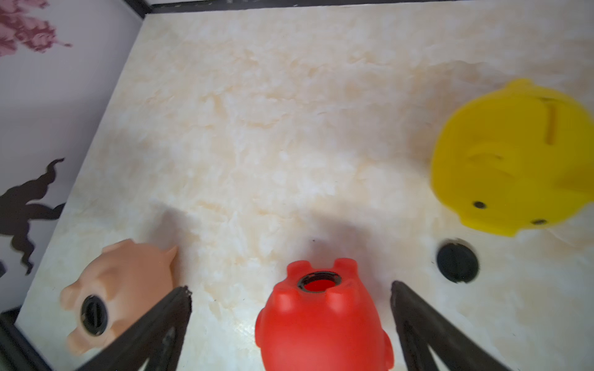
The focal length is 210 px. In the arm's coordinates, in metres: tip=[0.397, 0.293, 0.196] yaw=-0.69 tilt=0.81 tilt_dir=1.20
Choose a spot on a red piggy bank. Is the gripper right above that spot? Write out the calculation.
Red piggy bank: pixel (318, 326)
Going straight down, the gripper lands at: (330, 269)
Error right in the picture ≈ -0.004 m
Error up in the picture ≈ -0.034 m
Picture right, in the arm's axes = (cos(yaw), sin(yaw)) = (cos(-0.69), sin(-0.69)) = (0.771, -0.637)
Picture up, in the arm's axes = (-sin(yaw), cos(yaw)) = (0.637, 0.771)
Move = error right · picture right + error up · picture up = -0.004 · (0.771, -0.637) + (-0.034) · (0.637, 0.771) = (-0.025, -0.024) m
New position = tip + move = (0.397, 0.293) + (-0.025, -0.024) = (0.372, 0.269) m
Length of the move = √((-0.025)² + (-0.024)²) = 0.035 m
Lined up (within 0.02 m)? 0.035 ≥ 0.02, so no
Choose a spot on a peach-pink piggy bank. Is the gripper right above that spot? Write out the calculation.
Peach-pink piggy bank: pixel (124, 281)
Going straight down, the gripper lands at: (330, 269)
Error right in the picture ≈ -0.238 m
Error up in the picture ≈ -0.018 m
Picture right, in the arm's axes = (cos(yaw), sin(yaw)) = (cos(-0.69), sin(-0.69)) = (0.771, -0.637)
Picture up, in the arm's axes = (-sin(yaw), cos(yaw)) = (0.637, 0.771)
Move = error right · picture right + error up · picture up = -0.238 · (0.771, -0.637) + (-0.018) · (0.637, 0.771) = (-0.195, 0.138) m
New position = tip + move = (0.397, 0.293) + (-0.195, 0.138) = (0.202, 0.431) m
Length of the move = √((-0.195)² + 0.138²) = 0.239 m
Lined up (within 0.02 m)? 0.239 ≥ 0.02, so no
